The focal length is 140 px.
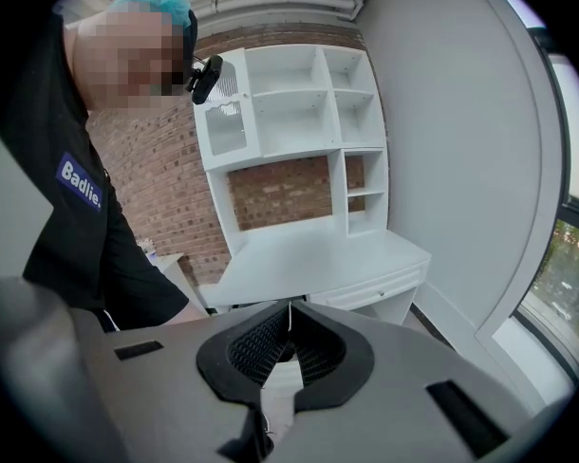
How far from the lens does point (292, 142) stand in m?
0.820

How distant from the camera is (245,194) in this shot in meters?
0.980

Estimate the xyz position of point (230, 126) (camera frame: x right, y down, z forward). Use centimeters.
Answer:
(-28.4, -49.8, 56.1)

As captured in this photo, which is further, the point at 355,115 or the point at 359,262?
the point at 355,115

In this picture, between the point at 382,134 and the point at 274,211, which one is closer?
the point at 382,134

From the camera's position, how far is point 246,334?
6.4 centimetres

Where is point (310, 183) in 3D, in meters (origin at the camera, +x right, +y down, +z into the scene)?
(0.153, -0.344, 0.992)

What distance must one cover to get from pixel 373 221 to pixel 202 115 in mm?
1190

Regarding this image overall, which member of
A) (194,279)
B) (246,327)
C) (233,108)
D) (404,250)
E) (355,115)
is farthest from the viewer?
(194,279)

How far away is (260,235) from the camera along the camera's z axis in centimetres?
99.8

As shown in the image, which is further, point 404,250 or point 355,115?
point 355,115

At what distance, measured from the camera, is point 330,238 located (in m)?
0.847

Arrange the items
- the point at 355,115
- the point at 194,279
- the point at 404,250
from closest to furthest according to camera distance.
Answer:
the point at 404,250, the point at 355,115, the point at 194,279

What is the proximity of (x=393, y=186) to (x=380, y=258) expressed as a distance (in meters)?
0.744

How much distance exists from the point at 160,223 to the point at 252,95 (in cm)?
119.6

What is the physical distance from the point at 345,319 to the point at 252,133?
743mm

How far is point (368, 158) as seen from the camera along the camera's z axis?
0.811 m

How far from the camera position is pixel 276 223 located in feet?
3.546

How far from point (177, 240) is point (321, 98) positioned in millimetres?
1485

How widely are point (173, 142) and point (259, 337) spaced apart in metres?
1.314

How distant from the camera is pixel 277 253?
77.6 centimetres

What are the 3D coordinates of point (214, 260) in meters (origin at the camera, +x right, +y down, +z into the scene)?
(-0.651, 0.256, 1.167)

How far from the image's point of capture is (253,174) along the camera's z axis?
0.935 metres
